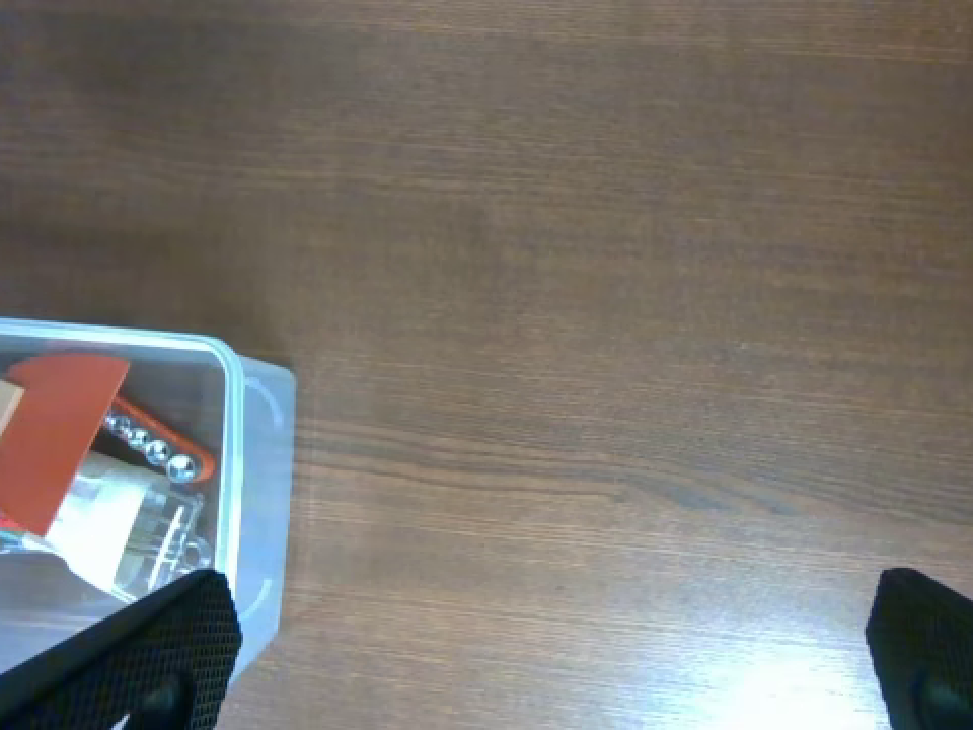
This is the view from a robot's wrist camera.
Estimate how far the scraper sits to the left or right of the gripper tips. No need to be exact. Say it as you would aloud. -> Left by twenty-eight centimetres
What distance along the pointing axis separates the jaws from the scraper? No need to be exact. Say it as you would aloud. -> Twenty-four centimetres
